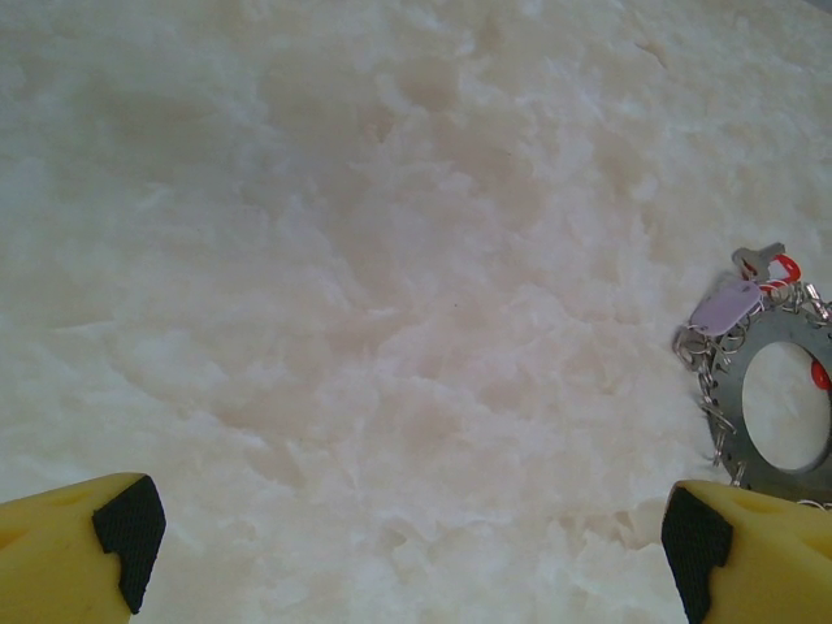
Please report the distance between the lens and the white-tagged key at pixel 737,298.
About 32.8 cm
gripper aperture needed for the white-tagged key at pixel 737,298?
About 2.3 cm
